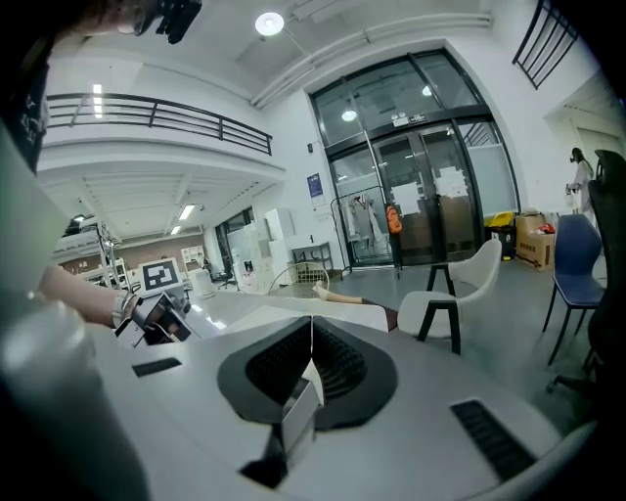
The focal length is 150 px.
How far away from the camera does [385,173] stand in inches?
94.75

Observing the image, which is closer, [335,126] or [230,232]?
[335,126]

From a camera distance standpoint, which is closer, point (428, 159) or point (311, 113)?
point (428, 159)

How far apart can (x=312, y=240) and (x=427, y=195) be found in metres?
2.342

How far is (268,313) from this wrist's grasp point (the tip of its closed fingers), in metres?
0.290

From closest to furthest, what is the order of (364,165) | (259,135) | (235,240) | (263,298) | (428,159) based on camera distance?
(263,298) < (428,159) < (364,165) < (259,135) < (235,240)

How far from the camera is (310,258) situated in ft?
10.144

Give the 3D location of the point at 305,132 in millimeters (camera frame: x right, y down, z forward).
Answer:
(-178, -2436, 2732)

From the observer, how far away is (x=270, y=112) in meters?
3.068

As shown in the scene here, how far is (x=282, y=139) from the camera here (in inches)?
120.55

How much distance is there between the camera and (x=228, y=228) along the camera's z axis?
16.749 feet

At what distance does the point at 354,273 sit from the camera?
2.872 meters

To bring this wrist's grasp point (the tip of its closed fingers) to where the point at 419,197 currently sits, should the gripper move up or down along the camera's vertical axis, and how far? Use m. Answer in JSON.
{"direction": "up", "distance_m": 0.901}

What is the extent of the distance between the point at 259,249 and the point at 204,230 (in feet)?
12.188

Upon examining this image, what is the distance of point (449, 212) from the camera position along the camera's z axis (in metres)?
1.961

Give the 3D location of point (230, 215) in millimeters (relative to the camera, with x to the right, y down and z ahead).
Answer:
(-2867, -1038, 4650)

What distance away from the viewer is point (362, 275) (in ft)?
8.761

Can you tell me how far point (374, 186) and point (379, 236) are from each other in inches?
41.30

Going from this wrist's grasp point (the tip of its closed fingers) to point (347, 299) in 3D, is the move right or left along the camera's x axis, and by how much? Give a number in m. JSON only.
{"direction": "right", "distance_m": 0.147}

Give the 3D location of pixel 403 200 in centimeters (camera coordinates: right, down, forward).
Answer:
(159.3, -81.7, 234.8)

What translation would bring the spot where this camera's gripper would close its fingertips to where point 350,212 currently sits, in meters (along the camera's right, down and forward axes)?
(0.622, -0.609, 2.306)

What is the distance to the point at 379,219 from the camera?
8.613 feet

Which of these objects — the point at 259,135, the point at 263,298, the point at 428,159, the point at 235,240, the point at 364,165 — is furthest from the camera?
the point at 235,240

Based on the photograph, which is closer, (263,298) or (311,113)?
(263,298)

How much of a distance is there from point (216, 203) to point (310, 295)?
3.969 metres

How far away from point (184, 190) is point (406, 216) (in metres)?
4.221

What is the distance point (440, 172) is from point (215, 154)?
3.704 meters
